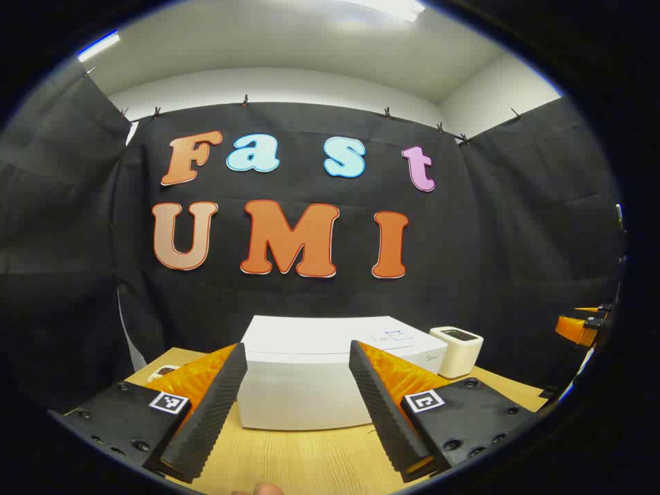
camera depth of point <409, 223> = 961 mm
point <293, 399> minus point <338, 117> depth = -674 mm
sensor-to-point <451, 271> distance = 964 mm
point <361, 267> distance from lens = 900 mm
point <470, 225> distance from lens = 1008 mm
